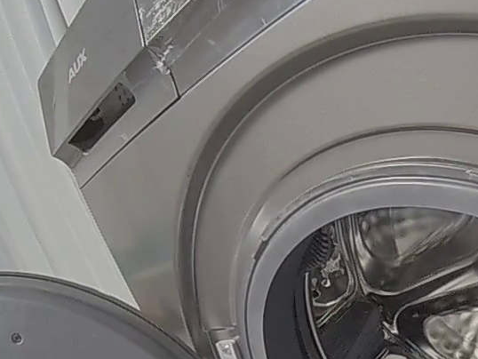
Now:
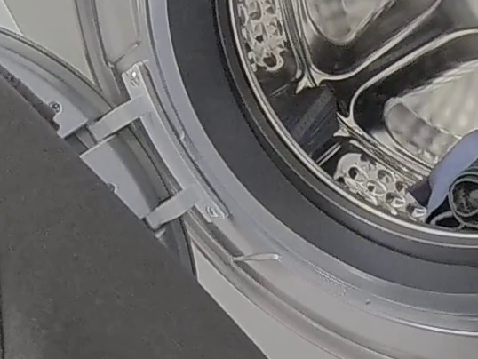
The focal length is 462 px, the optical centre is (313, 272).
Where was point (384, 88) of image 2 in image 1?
[425, 308]
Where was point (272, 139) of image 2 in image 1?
out of view
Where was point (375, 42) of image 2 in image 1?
[421, 272]
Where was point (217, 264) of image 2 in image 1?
out of view
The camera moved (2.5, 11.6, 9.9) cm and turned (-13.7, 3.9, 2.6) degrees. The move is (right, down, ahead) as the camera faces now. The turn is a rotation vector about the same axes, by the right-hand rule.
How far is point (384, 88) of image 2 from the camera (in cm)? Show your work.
In image 1: (425, 308)
Lens distortion: too large to triangulate
Estimated depth ~ 53.5 cm
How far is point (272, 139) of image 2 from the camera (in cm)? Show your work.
In image 1: out of view, so can't triangulate
Estimated depth ~ 35.7 cm
